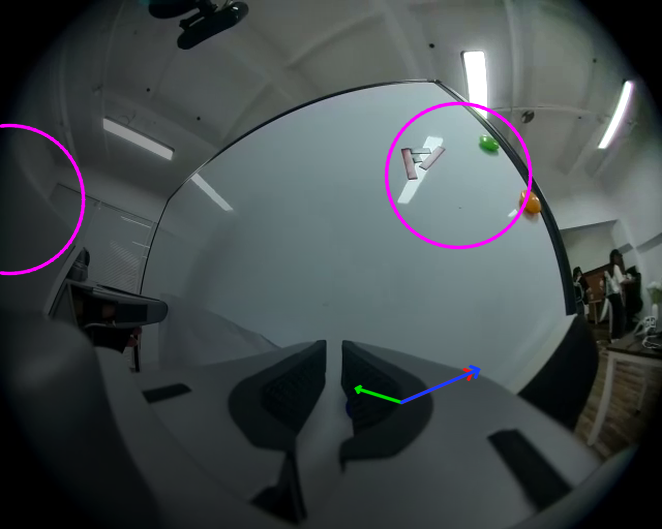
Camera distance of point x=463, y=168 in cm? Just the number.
13.6

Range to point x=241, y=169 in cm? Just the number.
29.5

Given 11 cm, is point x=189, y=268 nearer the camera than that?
no

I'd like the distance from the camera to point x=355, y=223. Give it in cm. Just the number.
16.0

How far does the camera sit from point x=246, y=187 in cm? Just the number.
25.7

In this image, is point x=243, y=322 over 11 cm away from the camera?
yes

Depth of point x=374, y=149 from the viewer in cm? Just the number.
18.3

